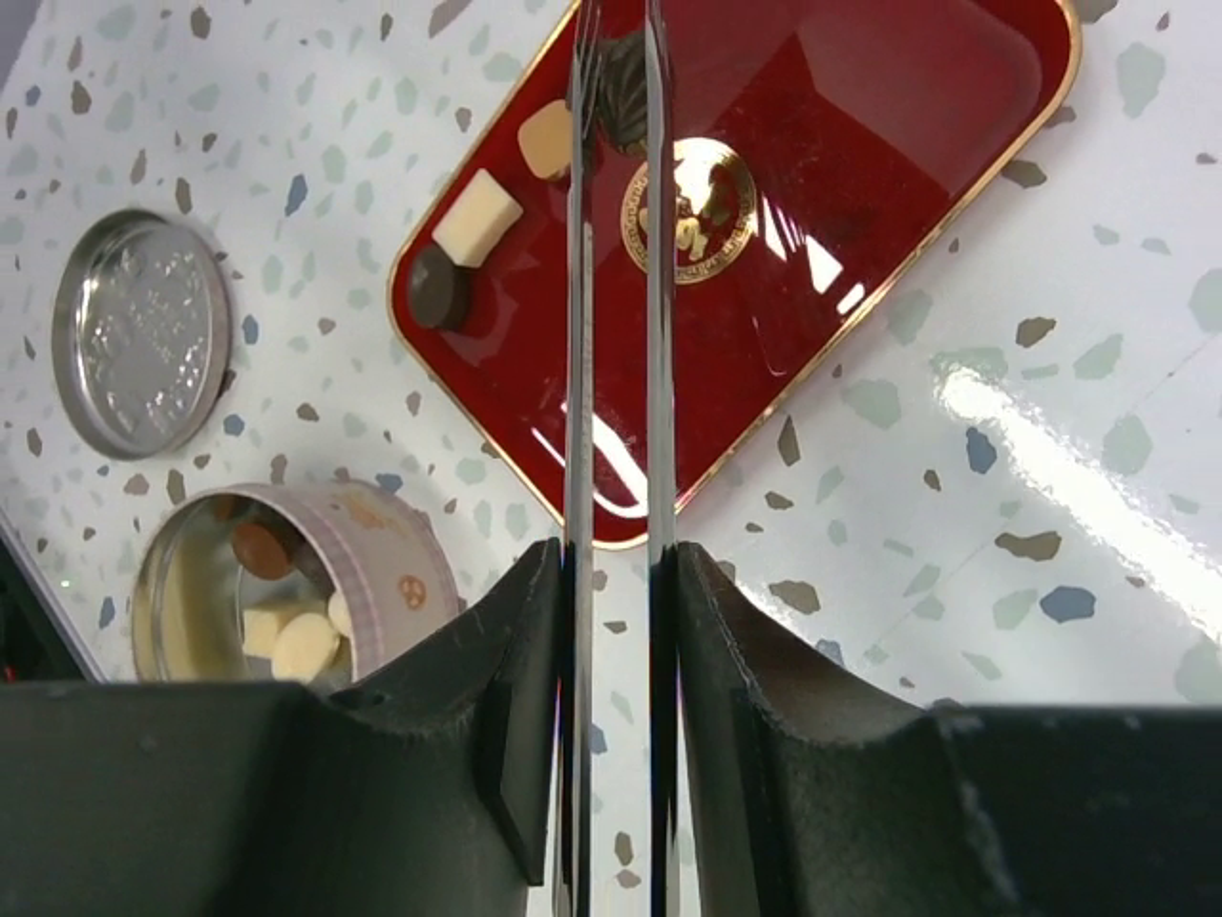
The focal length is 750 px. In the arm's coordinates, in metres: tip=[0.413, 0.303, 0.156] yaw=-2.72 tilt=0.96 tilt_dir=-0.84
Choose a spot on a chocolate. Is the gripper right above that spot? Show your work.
Chocolate: pixel (440, 285)
Spot straight below the gripper: (777, 525)
Error right in the image: about -0.138 m
Error up in the image: about 0.099 m
Image right, in the arm's axes = (cos(yaw), sin(yaw)) = (cos(-2.72), sin(-2.72)) = (-0.912, -0.409)
Image up, in the arm's axes = (-sin(yaw), cos(yaw)) = (0.409, -0.912)
Move = error right * image right + error up * image up = -0.138 * (-0.912, -0.409) + 0.099 * (0.409, -0.912) = (0.166, -0.034) m
Target = tip + move = (0.413, 0.303) + (0.166, -0.034) = (0.579, 0.269) m
Distance to move = sqrt(0.166^2 + (-0.034)^2) = 0.169 m
Lined up (within 0.02 m)? 0.169 >= 0.02, so no
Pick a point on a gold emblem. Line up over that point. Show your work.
Gold emblem: pixel (715, 186)
Spot straight below the gripper: (777, 525)
Error right in the image: about -0.022 m
Error up in the image: about 0.129 m
Image right, in the arm's axes = (cos(yaw), sin(yaw)) = (cos(-2.72), sin(-2.72)) = (-0.912, -0.409)
Image up, in the arm's axes = (-sin(yaw), cos(yaw)) = (0.409, -0.912)
Move = error right * image right + error up * image up = -0.022 * (-0.912, -0.409) + 0.129 * (0.409, -0.912) = (0.073, -0.109) m
Target = tip + move = (0.413, 0.303) + (0.073, -0.109) = (0.486, 0.194) m
Distance to move = sqrt(0.073^2 + (-0.109)^2) = 0.131 m
Lined up already (within 0.02 m)? 0.131 >= 0.02, so no
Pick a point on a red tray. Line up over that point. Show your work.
Red tray: pixel (846, 123)
Spot straight below the gripper: (777, 525)
Error right in the image: about 0.027 m
Error up in the image: about 0.145 m
Image right, in the arm's axes = (cos(yaw), sin(yaw)) = (cos(-2.72), sin(-2.72)) = (-0.912, -0.409)
Image up, in the arm's axes = (-sin(yaw), cos(yaw)) = (0.409, -0.912)
Move = error right * image right + error up * image up = 0.027 * (-0.912, -0.409) + 0.145 * (0.409, -0.912) = (0.035, -0.143) m
Target = tip + move = (0.413, 0.303) + (0.035, -0.143) = (0.448, 0.160) m
Distance to move = sqrt(0.035^2 + (-0.143)^2) = 0.147 m
Lined up already (within 0.02 m)? 0.147 >= 0.02, so no
